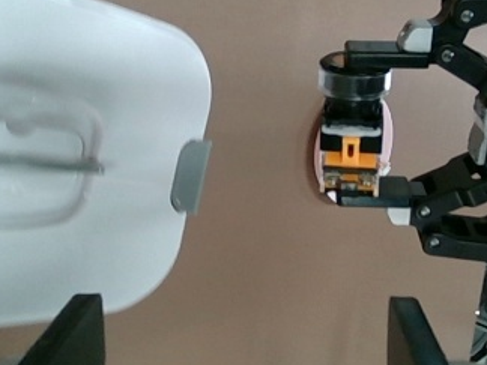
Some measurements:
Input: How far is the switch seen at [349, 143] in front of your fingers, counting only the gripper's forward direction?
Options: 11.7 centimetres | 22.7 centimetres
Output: 11.7 centimetres
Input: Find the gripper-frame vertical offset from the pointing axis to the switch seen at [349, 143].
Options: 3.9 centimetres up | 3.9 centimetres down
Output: 3.9 centimetres up
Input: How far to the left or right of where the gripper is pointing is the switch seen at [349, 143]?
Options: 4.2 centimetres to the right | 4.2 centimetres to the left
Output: 4.2 centimetres to the right
